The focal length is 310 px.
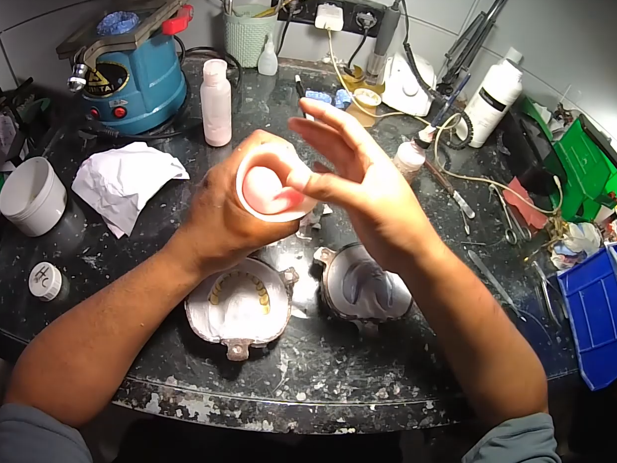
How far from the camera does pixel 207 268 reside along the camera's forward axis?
0.242 metres

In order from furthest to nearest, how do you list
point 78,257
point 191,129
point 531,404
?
point 191,129 → point 78,257 → point 531,404

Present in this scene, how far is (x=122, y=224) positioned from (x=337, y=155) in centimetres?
25.2

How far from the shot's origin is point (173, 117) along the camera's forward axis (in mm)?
404

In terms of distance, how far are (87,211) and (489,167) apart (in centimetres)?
66.4

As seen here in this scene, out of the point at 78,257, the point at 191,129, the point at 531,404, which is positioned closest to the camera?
the point at 531,404

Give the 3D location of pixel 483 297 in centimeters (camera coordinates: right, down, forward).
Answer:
(14.9, 5.3, 22.4)

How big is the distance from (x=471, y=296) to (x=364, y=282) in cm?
12.2

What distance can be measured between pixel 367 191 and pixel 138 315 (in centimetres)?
20.5

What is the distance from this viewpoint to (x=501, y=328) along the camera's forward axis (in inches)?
8.64

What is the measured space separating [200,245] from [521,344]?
30.0cm

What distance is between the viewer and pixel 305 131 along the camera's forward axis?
0.280 meters

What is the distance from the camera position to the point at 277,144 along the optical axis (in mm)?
236

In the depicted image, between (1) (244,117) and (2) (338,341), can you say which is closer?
(2) (338,341)

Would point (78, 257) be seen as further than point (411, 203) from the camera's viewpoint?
Yes

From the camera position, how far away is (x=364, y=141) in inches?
9.62

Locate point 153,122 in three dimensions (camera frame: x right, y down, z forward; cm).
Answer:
(-22.0, -16.0, 37.9)

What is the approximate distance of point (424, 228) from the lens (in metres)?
0.225

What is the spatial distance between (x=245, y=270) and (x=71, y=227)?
0.243 m

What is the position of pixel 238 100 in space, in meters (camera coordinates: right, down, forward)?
(-0.110, -0.213, 0.454)

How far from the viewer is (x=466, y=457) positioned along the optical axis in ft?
0.813

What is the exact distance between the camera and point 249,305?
273 mm

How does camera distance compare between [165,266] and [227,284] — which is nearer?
[165,266]
